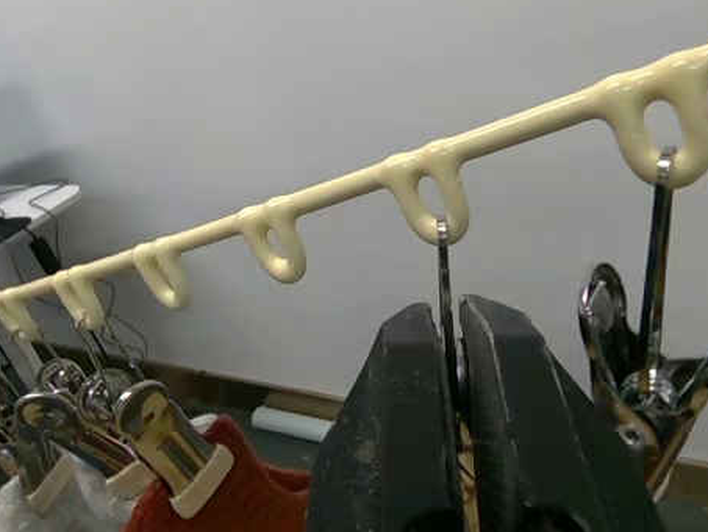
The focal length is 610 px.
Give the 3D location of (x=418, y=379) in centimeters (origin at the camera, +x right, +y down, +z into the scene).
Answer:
(0.8, 1.4, 7.4)

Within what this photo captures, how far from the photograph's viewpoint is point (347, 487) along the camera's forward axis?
0.212 feet

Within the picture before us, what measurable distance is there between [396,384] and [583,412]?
2.2 cm

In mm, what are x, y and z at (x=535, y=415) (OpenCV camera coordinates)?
(21, 17, 68)

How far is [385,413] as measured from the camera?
6.9 centimetres

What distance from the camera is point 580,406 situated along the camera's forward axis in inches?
2.78

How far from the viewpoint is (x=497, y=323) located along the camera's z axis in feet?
0.283

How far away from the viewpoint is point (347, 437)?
0.071 meters

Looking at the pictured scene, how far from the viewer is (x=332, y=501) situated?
64 mm

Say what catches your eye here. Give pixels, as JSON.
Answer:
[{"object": "metal clip", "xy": [446, 291]}, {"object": "free clip", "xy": [658, 359]}]

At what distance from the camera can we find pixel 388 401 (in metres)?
0.071

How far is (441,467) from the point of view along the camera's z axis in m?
0.063
